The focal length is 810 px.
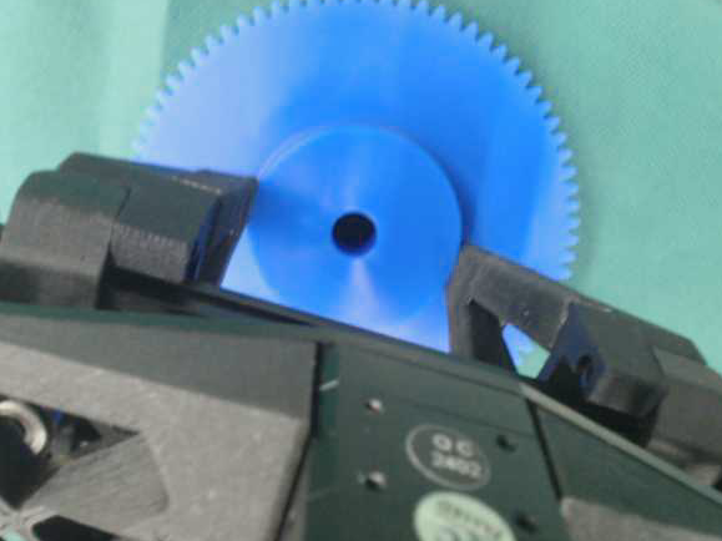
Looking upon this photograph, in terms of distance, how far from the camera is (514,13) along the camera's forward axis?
18.2cm

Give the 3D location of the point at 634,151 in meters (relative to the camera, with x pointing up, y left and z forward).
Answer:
(0.028, -0.063, 0.189)

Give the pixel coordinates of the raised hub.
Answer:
(336, 178)

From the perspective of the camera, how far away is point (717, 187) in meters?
0.19

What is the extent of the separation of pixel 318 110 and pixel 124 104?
63mm

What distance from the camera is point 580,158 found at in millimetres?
191

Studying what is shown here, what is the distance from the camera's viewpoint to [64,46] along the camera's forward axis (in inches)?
7.92

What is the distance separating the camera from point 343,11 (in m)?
0.16

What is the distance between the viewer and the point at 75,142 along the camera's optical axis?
208 mm

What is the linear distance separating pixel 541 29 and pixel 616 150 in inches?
1.30

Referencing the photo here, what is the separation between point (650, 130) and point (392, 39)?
6.6 cm

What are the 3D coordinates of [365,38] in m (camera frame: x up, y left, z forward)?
(0.047, -0.001, 0.163)

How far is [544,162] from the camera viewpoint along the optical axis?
173mm

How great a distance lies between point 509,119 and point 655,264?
57 millimetres

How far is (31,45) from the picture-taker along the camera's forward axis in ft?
0.66
